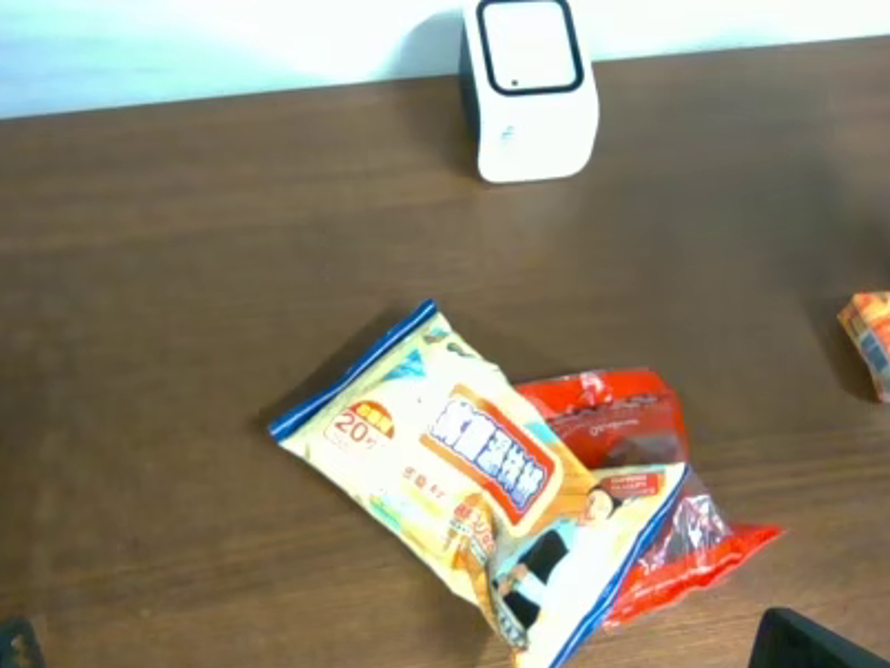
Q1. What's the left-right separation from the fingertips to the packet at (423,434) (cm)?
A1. 1.2 cm right

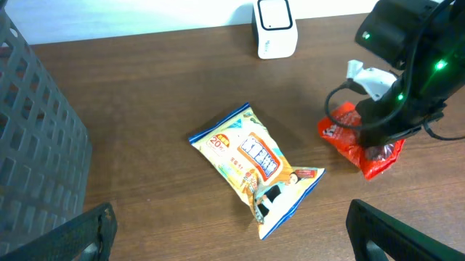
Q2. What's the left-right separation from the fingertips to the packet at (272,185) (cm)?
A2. 6.0 cm right

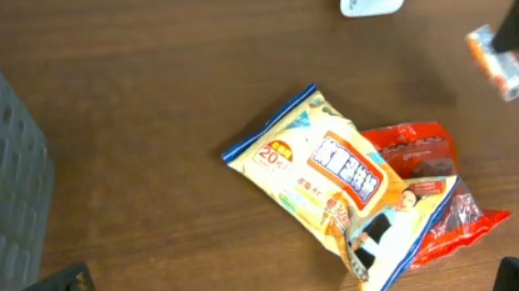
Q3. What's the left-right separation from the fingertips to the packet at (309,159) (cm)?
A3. 1.2 cm right

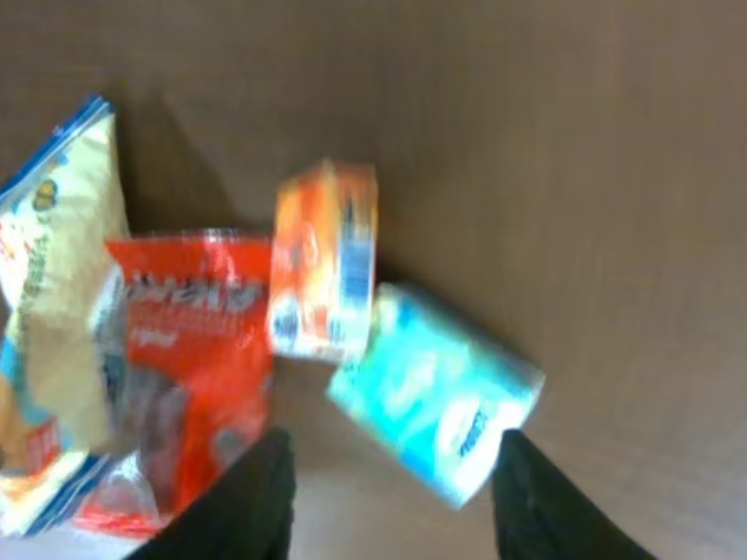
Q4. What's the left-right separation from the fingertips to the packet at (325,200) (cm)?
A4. 2.7 cm left

